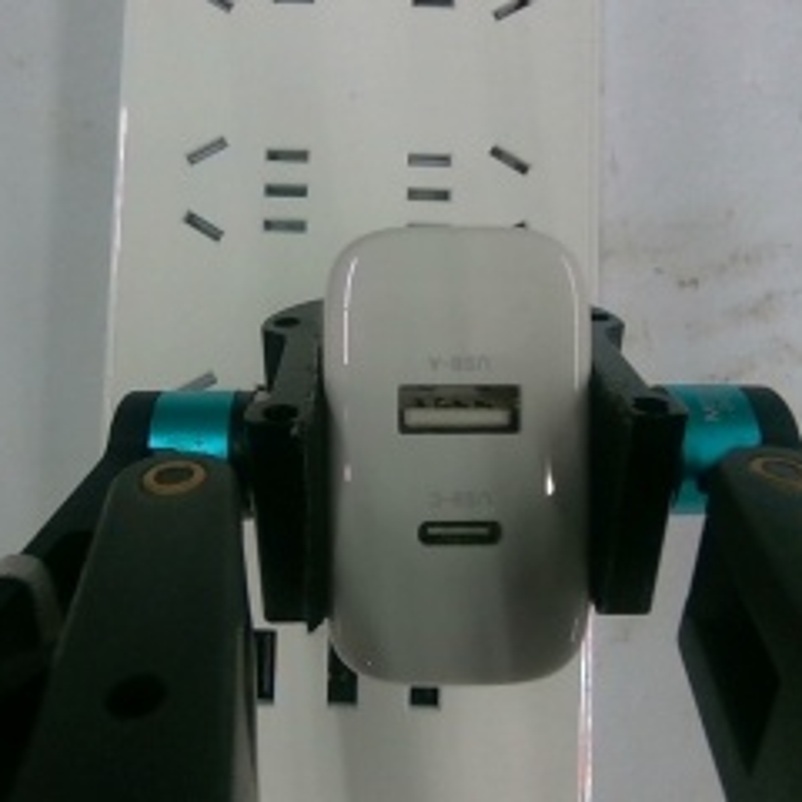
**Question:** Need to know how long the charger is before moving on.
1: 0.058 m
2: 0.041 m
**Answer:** 1

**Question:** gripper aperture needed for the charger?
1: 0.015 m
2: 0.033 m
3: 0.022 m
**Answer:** 2

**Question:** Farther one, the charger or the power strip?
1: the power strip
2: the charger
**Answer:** 1

